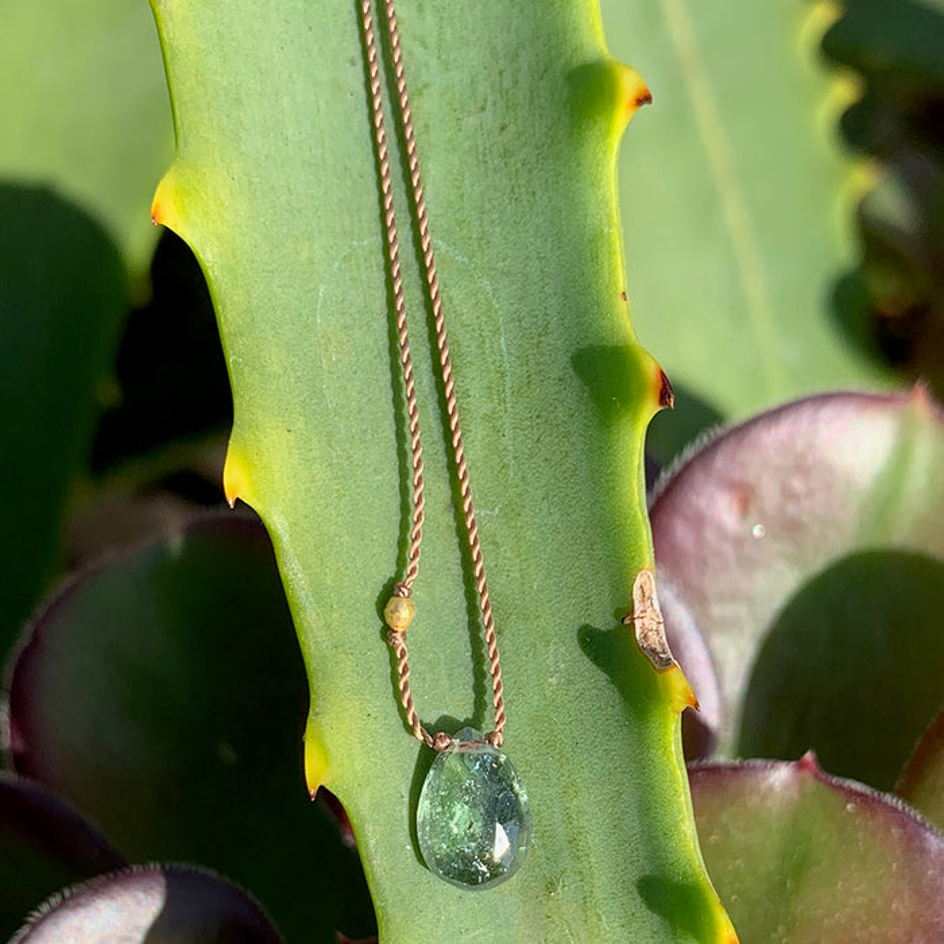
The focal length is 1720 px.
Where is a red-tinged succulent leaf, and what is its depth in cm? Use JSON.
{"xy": [151, 912], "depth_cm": 13.3}
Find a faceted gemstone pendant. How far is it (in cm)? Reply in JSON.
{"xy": [474, 816], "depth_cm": 13.3}
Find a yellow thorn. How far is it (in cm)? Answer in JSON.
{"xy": [314, 762], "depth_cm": 12.7}
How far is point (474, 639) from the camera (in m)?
0.137
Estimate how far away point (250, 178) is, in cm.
13.3
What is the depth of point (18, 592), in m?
0.172
